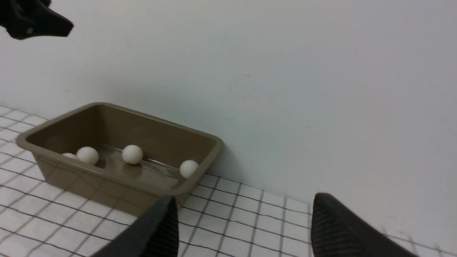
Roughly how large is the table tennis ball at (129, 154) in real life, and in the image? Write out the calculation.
Actual span ≈ 4.2 cm
Edges: (121, 154), (142, 154)
Apparent span = 142 - 121 = 21 px
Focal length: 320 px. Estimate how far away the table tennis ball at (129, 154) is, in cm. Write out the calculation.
Depth = focal length * actual span / apparent span = 320 * 4.2 / 21 = 64.0 cm
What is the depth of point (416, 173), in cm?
58.6
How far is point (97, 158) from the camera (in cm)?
64.5
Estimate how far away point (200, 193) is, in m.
0.64
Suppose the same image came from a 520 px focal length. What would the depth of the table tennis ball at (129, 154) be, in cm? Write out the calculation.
Depth = focal length * actual span / apparent span = 520 * 4.2 / 21 = 104.0 cm
